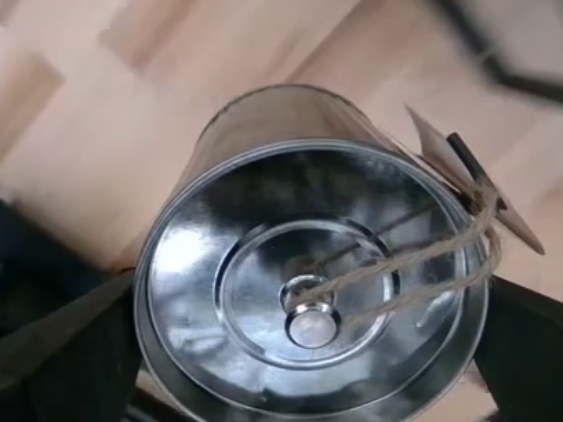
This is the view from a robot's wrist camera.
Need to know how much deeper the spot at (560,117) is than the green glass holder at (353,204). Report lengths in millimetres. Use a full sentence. The camera can't see the green glass holder from here.
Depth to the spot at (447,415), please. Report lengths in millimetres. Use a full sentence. The z-distance from the camera to the spot at (447,415) is 397mm.
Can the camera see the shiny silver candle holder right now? Yep.
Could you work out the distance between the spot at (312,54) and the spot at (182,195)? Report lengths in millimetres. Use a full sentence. Going straight from the spot at (312,54) to the spot at (182,195) covers 207mm.
